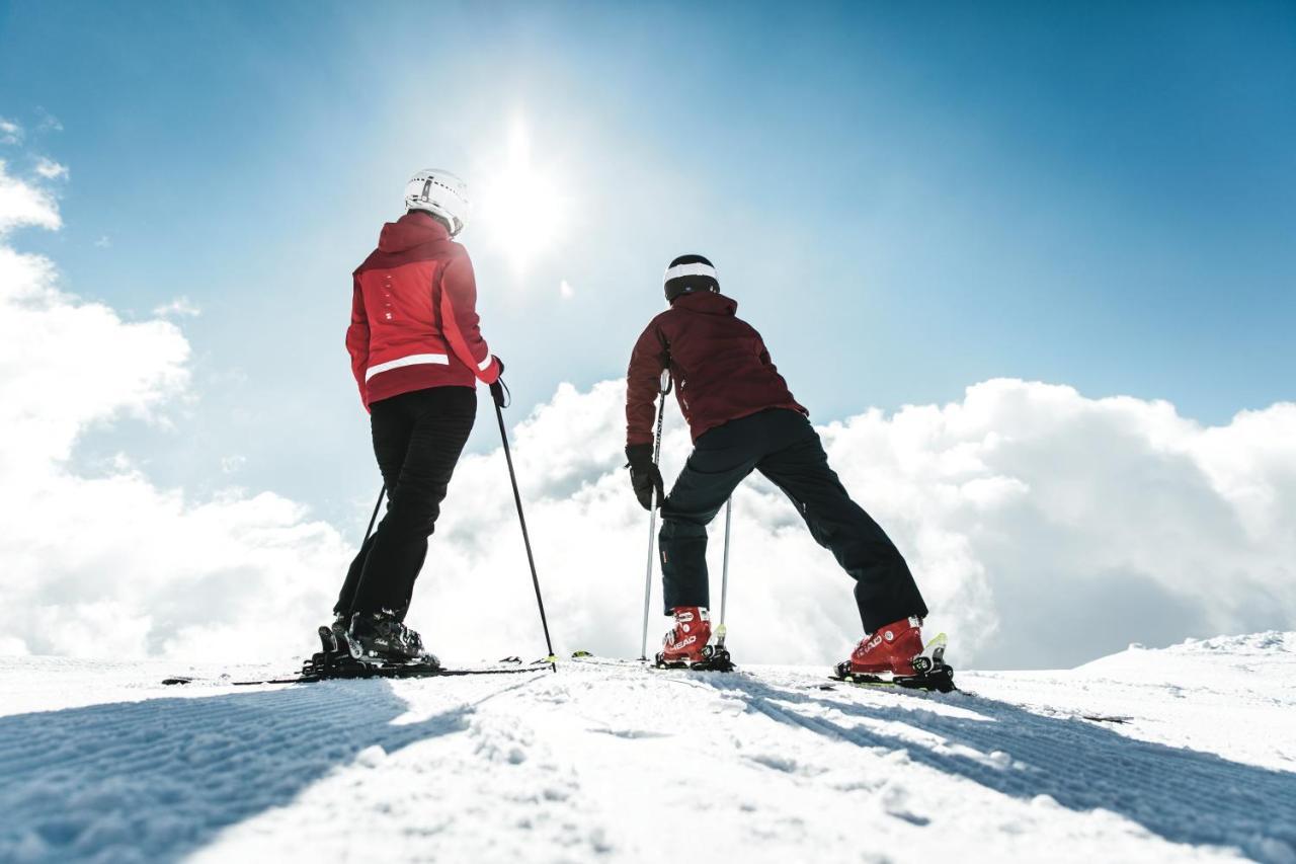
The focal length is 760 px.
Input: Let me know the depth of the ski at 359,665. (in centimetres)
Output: 246.7 centimetres
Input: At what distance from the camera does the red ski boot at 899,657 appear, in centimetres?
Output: 255.4 centimetres
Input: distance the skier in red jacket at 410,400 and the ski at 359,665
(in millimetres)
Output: 941 millimetres
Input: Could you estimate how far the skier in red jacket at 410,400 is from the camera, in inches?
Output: 110.6 inches
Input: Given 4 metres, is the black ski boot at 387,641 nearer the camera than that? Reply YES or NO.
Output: YES
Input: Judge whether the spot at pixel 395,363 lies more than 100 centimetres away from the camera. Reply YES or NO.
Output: YES
